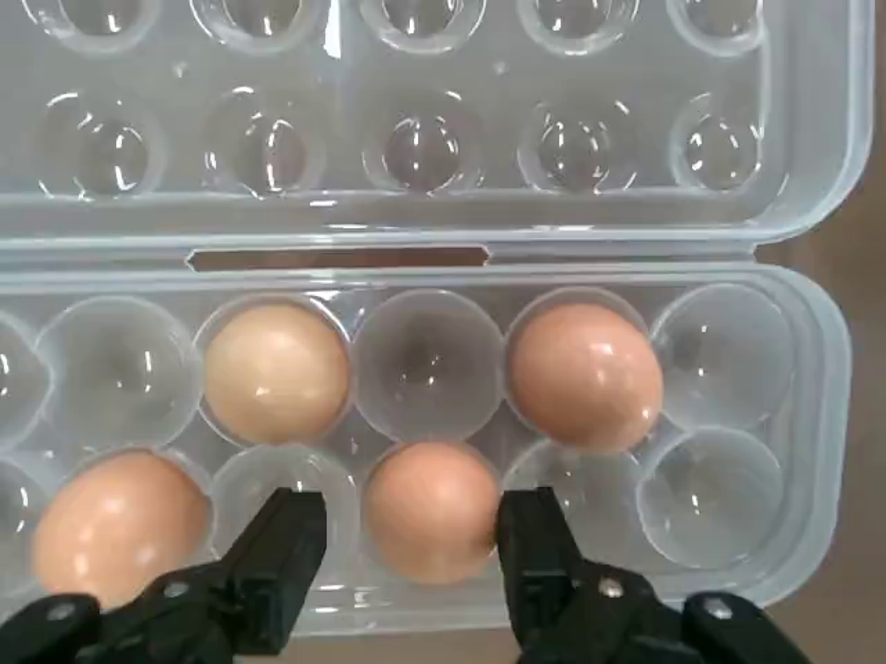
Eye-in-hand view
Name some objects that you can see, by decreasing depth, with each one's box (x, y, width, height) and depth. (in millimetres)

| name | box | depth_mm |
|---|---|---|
| clear plastic egg carton | [0, 263, 850, 371] | 181 |
| clear plastic egg carton | [0, 0, 872, 248] | 159 |
| brown egg | [32, 451, 176, 158] | 150 |
| brown egg | [508, 303, 155, 151] | 150 |
| brown egg | [205, 304, 144, 140] | 148 |
| brown egg | [364, 443, 136, 142] | 147 |

